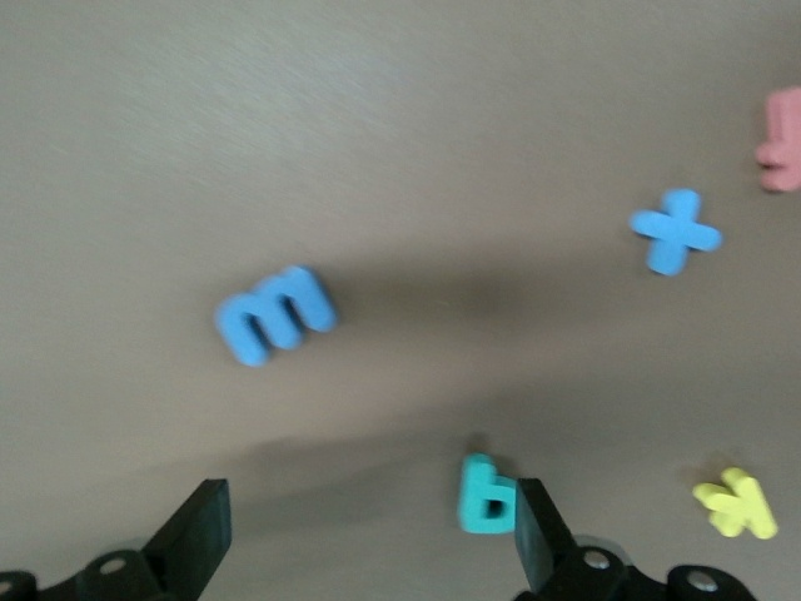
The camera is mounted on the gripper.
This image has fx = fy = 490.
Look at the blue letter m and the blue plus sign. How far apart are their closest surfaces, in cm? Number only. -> 10.9
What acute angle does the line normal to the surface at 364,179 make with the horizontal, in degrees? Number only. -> 90
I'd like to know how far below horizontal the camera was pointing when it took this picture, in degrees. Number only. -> 78
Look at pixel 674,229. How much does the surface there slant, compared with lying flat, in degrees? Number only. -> 2
